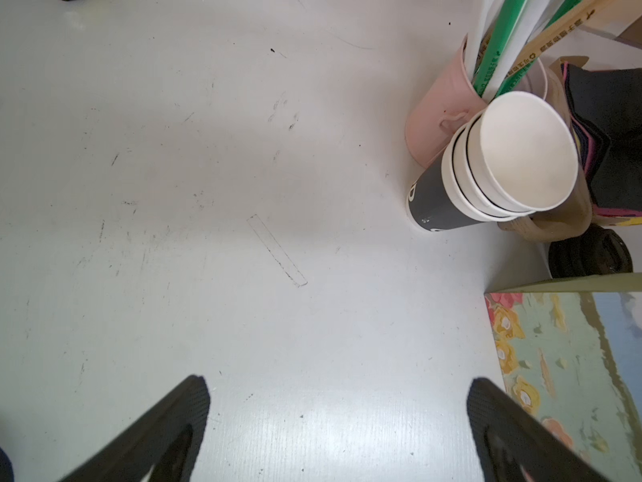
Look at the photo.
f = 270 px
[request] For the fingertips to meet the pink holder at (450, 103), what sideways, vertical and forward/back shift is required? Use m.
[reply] right by 0.109 meters; up by 0.082 meters; forward by 0.226 meters
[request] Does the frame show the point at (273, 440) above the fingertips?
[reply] no
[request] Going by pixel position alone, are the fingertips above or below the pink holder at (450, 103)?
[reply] below
